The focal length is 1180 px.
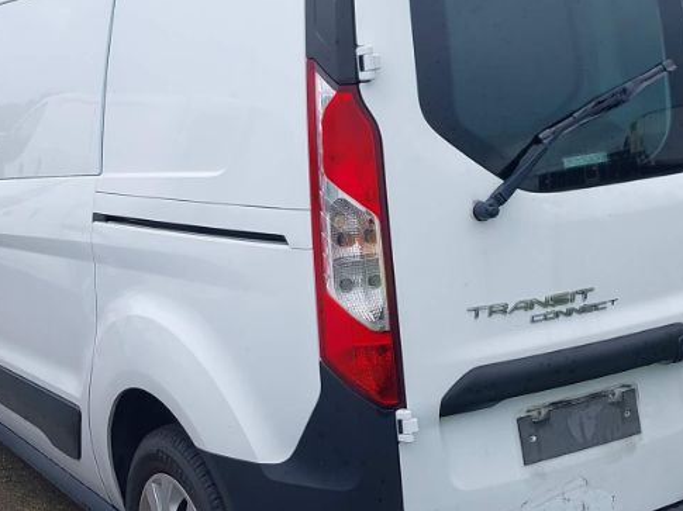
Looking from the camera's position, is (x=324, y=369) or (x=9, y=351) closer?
(x=324, y=369)

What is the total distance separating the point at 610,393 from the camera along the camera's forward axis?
278 centimetres

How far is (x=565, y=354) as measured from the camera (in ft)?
8.74

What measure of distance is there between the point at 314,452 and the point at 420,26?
970 mm

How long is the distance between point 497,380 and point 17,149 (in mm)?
2199

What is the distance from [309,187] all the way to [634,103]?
83cm

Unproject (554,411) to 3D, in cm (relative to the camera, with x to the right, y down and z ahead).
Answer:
(50, 36, 271)

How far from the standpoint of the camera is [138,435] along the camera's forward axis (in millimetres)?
3453

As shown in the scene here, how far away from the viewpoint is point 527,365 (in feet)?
8.60

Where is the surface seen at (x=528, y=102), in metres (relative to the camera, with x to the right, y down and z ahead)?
(0.43, -0.35, 2.67)

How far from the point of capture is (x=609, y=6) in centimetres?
280

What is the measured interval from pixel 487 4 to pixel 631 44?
41 cm

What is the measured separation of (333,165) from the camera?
99.9 inches

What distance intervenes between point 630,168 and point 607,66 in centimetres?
25

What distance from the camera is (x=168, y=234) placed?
308 centimetres

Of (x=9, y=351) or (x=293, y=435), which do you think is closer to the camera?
(x=293, y=435)

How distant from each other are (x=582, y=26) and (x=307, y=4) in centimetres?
66

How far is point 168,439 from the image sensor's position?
10.3 ft

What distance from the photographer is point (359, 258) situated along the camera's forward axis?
254 cm

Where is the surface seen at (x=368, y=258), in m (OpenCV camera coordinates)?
(0.06, 0.01, 2.54)

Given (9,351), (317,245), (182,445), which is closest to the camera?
(317,245)

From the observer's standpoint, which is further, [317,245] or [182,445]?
[182,445]

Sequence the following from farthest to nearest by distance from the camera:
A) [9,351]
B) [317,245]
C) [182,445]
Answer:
[9,351] → [182,445] → [317,245]
